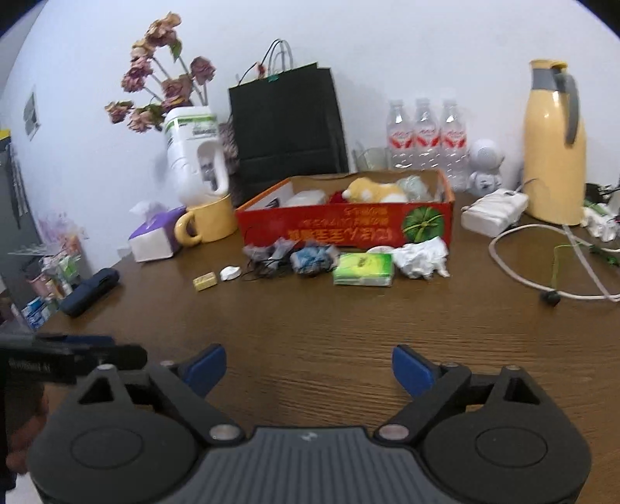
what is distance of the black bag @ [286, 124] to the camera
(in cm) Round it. It's 58 cm away.
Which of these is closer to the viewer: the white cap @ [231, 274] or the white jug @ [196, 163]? The white cap, I think.
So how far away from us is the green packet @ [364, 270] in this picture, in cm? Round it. Around 32 cm.
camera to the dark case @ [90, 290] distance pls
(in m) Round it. Its depth is about 0.41 m.
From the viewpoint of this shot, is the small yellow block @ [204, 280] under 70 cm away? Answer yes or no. yes
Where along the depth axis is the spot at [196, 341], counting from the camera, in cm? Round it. It's roughly 29 cm from the lens.
